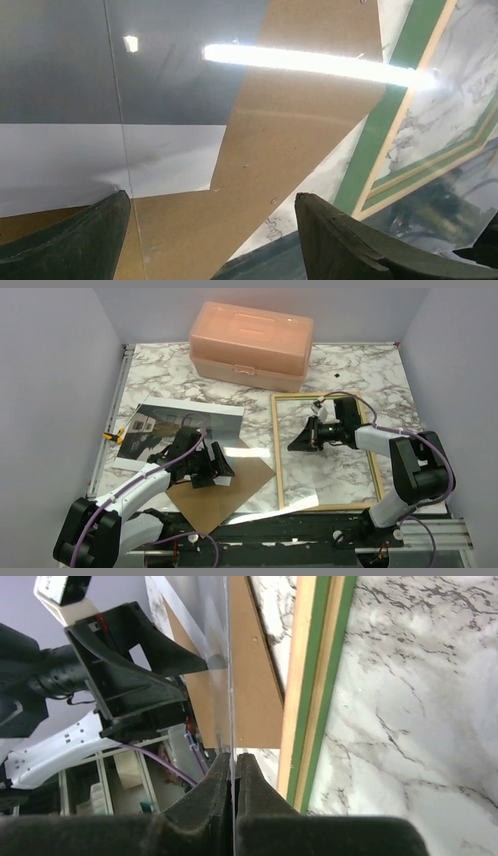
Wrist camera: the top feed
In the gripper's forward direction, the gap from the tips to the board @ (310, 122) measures 7.0 centimeters.
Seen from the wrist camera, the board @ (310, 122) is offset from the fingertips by 5.8 centimeters to the right.
